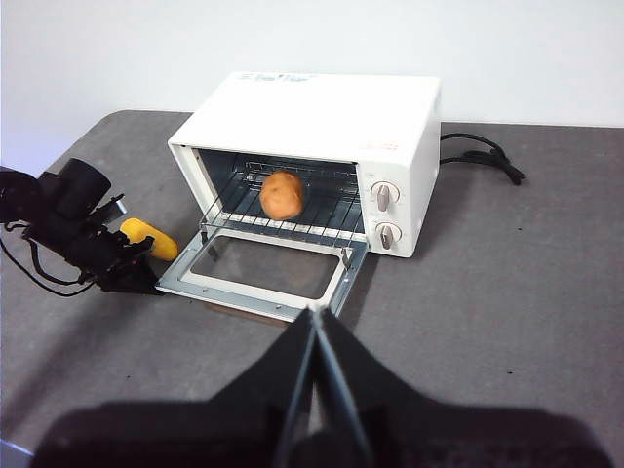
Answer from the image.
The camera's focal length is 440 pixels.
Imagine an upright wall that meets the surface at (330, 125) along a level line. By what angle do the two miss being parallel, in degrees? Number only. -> 89
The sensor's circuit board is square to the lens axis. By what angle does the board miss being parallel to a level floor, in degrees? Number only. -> 44
